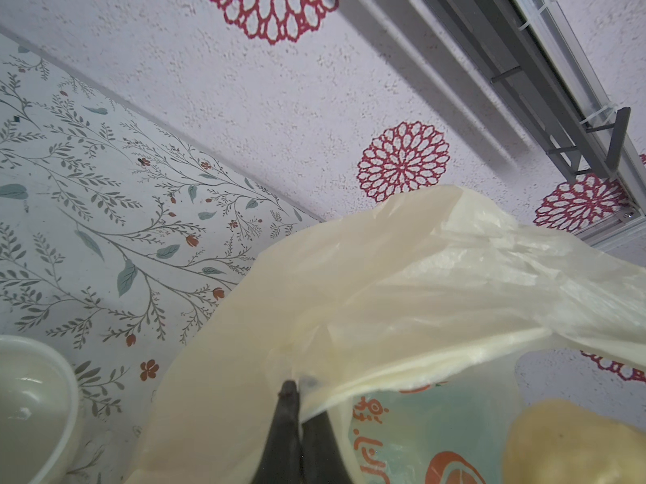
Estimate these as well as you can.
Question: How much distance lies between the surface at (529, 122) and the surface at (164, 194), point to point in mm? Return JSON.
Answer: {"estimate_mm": 480}

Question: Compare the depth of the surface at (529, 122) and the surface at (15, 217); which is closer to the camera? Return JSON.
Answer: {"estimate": "surface at (15, 217)"}

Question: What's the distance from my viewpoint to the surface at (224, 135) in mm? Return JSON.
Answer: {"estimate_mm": 465}

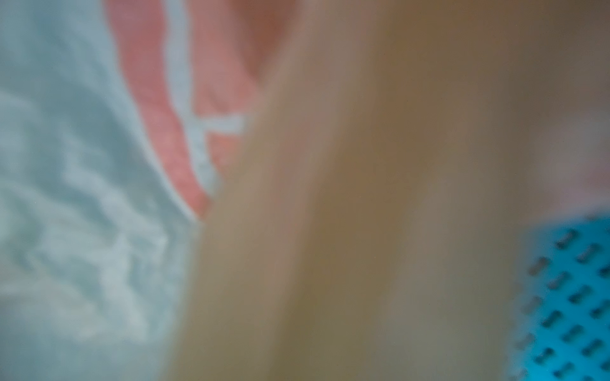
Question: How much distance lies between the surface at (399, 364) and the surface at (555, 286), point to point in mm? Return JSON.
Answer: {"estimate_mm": 86}

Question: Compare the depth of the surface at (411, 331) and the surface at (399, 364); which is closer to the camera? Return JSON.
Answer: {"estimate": "surface at (399, 364)"}

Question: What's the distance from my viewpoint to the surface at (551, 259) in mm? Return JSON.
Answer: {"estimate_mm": 93}

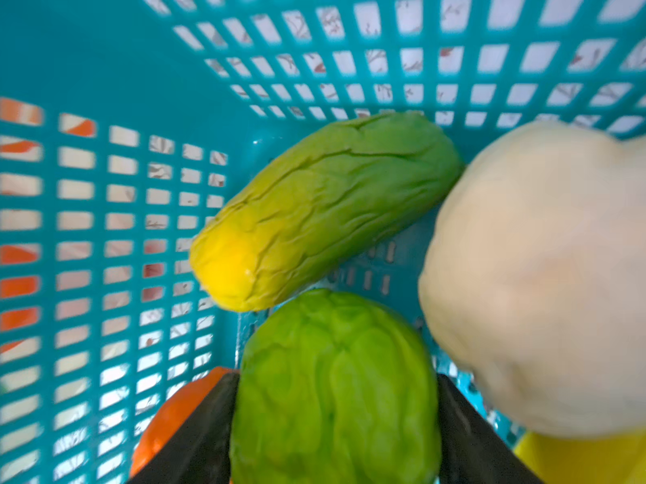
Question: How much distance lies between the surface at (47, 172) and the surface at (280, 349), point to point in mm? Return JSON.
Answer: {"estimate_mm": 96}

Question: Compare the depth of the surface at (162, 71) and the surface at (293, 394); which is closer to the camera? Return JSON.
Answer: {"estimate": "surface at (293, 394)"}

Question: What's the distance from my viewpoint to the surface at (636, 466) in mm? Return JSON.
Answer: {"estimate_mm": 73}

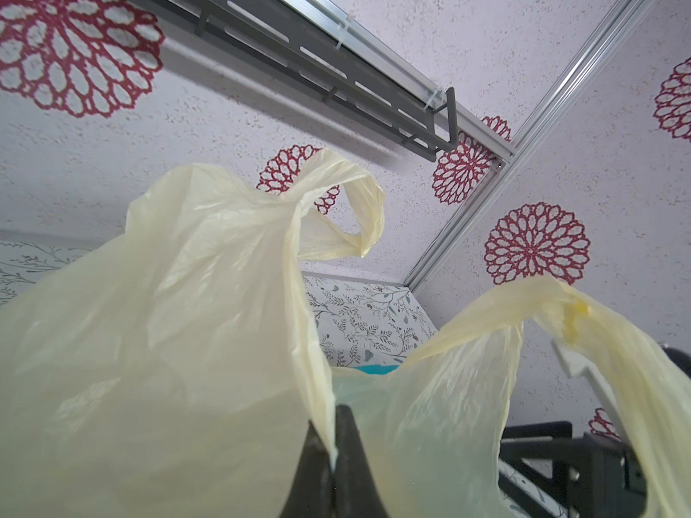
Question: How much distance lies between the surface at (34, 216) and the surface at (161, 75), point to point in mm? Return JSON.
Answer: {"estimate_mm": 273}

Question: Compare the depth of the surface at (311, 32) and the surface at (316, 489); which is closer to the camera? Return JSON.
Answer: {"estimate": "surface at (316, 489)"}

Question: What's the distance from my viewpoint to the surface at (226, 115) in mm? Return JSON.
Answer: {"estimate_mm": 432}

